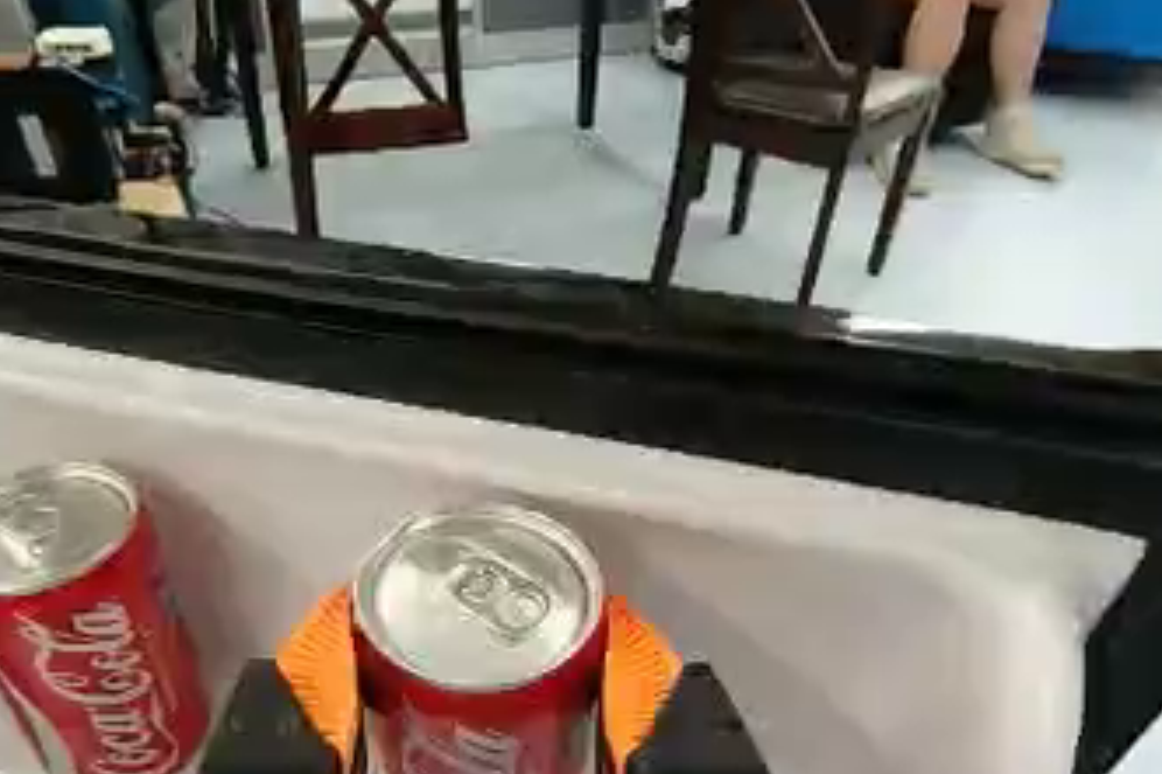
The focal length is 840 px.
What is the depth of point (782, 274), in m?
2.060
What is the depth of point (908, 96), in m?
1.740
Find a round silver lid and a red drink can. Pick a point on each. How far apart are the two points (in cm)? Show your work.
Round silver lid: at (453, 569), depth ≈ 19.2 cm
Red drink can: at (516, 614), depth ≈ 18.4 cm
Offset across the image ≈ 1.7 cm
Depth offset = 19.2 - 18.4 = 0.8 cm
Total distance = sqrt(offset across the image^2 + depth offset^2) = sqrt(1.7^2 + 0.8^2) = 1.9 cm
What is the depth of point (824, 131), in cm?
159.4
